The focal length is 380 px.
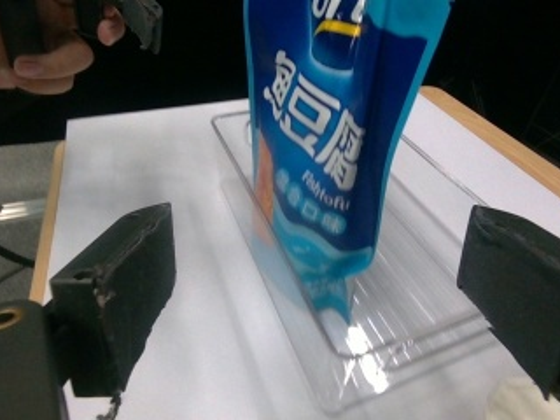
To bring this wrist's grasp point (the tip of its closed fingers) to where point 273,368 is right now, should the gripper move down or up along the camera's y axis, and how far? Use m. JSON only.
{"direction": "down", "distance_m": 0.102}

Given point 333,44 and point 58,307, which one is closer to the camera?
point 58,307

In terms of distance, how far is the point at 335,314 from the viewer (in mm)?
280

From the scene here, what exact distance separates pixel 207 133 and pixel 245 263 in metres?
0.218

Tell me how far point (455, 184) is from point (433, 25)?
7.40 inches

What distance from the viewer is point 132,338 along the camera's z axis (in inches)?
2.85

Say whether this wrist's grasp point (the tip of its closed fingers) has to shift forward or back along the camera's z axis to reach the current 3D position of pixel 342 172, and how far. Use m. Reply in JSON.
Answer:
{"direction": "forward", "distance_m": 0.082}

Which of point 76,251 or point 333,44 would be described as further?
point 76,251

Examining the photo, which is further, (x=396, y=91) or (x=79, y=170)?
(x=79, y=170)

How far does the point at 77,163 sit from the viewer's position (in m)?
0.432

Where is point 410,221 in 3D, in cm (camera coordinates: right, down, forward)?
(12.7, 1.1, 37.0)

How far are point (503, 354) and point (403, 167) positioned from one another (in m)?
0.214

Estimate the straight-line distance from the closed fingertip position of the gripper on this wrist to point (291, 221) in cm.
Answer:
12.8

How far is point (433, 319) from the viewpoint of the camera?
29.0 cm

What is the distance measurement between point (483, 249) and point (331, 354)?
0.120m

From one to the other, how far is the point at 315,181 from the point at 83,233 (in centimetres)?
24.9

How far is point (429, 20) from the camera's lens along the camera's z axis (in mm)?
143

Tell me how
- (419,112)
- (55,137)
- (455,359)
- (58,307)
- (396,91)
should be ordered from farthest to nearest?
(55,137) → (419,112) → (455,359) → (396,91) → (58,307)

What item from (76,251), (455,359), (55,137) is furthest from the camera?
(55,137)

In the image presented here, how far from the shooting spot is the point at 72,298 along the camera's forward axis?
6.0 centimetres

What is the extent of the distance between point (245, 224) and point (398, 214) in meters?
0.151

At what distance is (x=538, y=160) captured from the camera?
19.38 inches

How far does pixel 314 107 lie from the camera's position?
21.1 centimetres

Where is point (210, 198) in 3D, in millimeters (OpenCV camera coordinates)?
(-71, -12, 390)

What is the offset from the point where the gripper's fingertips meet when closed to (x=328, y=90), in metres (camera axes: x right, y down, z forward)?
(0.017, -0.070, 0.088)

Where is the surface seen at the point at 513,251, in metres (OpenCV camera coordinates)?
(0.047, 0.008, 0.075)

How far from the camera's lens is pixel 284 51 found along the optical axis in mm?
231
